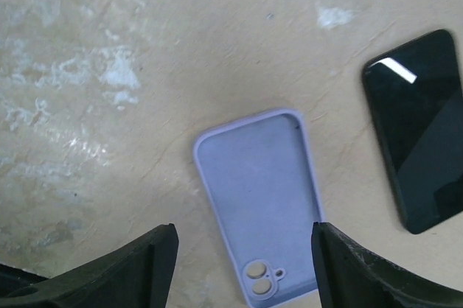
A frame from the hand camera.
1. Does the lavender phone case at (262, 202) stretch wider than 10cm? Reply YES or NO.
NO.
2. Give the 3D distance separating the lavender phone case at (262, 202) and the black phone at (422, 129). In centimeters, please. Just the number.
12.9
